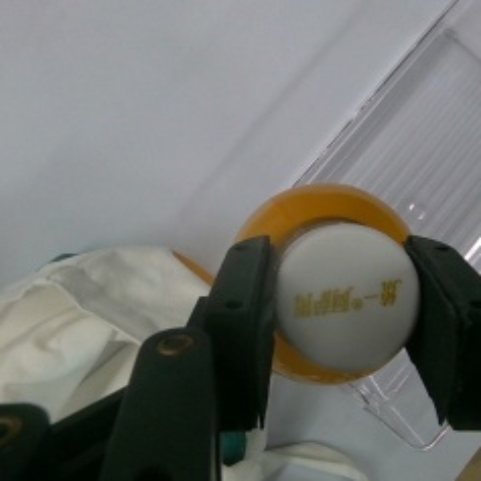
To grasp the white cap located at (x=348, y=279), the gripper must open about 29mm.
